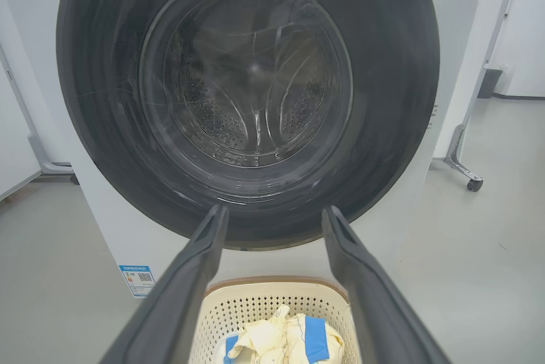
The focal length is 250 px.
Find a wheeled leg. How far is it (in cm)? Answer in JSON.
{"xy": [462, 172], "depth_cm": 105.2}
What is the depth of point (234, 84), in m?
0.384
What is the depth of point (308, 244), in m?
0.482
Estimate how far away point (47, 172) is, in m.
1.075
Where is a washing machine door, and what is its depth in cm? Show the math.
Pixel: (102, 126)
Endpoints: (73, 125), (426, 125)
Span in pixels = 426 - 73 = 353 px
True span ≈ 47.1 cm
Distance from the camera = focal length · true span / span in pixels = 250 · 47.1 / 353 = 33.4 cm
